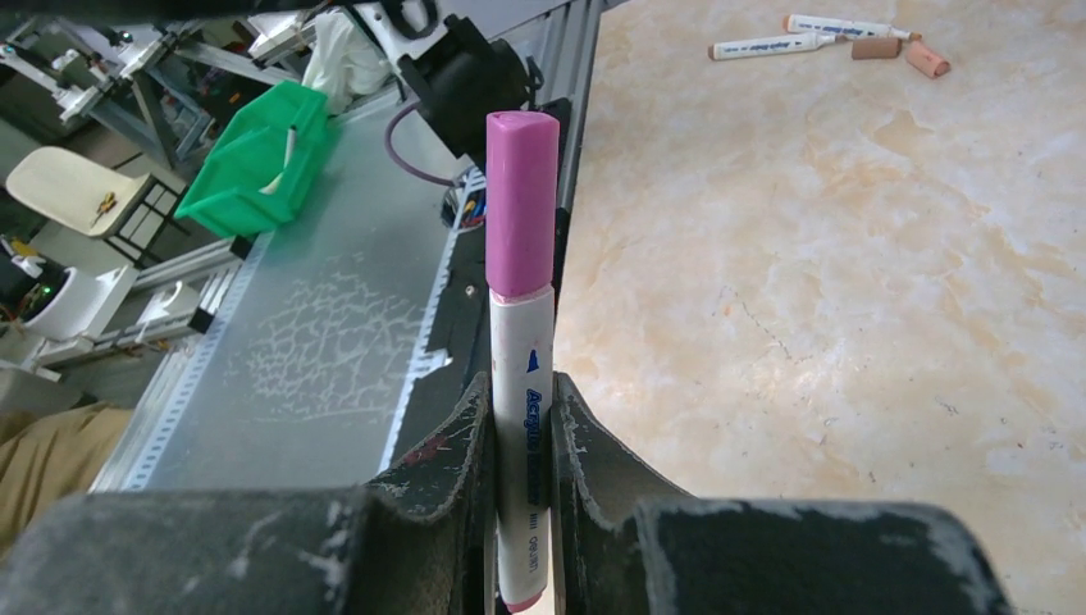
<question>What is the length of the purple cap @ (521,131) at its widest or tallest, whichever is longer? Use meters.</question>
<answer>around 0.03 m</answer>
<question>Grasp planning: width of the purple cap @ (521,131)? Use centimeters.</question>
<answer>around 1 cm</answer>
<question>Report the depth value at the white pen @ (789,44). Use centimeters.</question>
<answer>around 44 cm</answer>
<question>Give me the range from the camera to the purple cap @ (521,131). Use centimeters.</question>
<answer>around 9 cm</answer>
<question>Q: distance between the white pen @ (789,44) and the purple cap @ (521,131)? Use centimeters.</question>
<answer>around 45 cm</answer>
